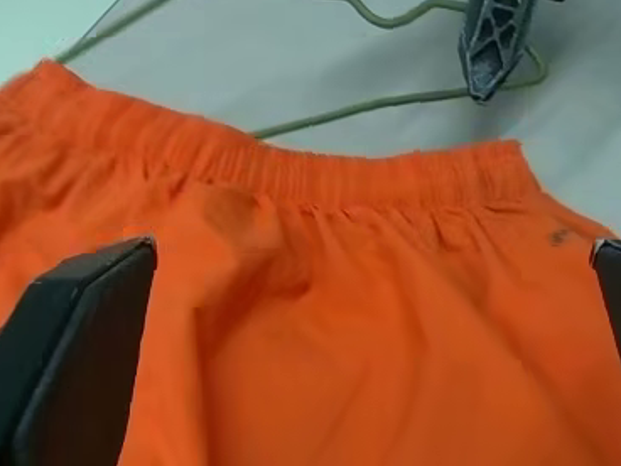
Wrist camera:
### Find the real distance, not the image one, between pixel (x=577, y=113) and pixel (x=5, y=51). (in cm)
40.1

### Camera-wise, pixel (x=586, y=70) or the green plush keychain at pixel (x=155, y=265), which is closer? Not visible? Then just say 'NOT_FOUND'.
NOT_FOUND

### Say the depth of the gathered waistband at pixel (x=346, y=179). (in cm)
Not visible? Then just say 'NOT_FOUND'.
28.8

